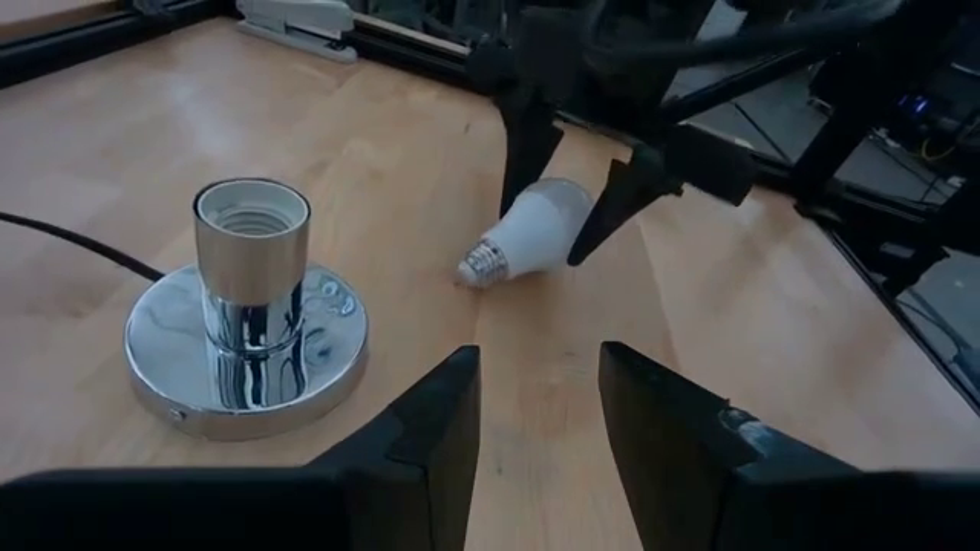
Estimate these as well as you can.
Q1. First claim: the silver socket is nearer the camera than the white frosted lightbulb. Second claim: the white frosted lightbulb is nearer the camera than the silver socket. Which is true, the first claim or the second claim?
A1. the first claim

Q2. Would shifting the silver socket a little to the left in the picture bring it closer to the white frosted lightbulb there?
A2. no

Q3. Using column numbers that increase to the right, is the column of the silver socket the bigger number compared with the white frosted lightbulb?
A3. no

Q4. A gripper starting at the camera moves straight at a fixed speed. Which of the silver socket or the white frosted lightbulb takes less time to reach?
A4. the silver socket

